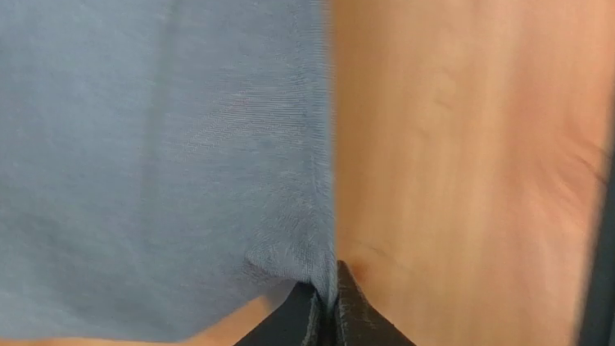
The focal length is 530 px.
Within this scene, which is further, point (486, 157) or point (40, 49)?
point (40, 49)

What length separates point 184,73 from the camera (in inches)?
10.66

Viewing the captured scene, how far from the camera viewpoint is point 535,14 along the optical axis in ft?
0.839

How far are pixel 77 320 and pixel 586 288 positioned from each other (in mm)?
261

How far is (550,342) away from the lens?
260 mm

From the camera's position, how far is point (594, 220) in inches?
9.97

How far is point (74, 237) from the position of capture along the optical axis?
10.90 inches

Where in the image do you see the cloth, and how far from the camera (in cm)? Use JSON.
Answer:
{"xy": [47, 118], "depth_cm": 28.5}

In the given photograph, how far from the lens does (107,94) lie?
10.92 inches

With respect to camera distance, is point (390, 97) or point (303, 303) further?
point (390, 97)

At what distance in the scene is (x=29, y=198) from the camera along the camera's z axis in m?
0.282

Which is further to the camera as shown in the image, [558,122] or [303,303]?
[558,122]

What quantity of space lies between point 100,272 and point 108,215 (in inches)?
1.17

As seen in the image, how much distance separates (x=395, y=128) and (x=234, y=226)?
0.314 feet

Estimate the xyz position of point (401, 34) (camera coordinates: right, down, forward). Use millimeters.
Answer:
(48, -69, 272)

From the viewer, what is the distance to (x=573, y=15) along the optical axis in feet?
0.825

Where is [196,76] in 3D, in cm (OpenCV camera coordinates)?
(-5.5, -4.7, 27.0)

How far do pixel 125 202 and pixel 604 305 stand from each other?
9.73 inches
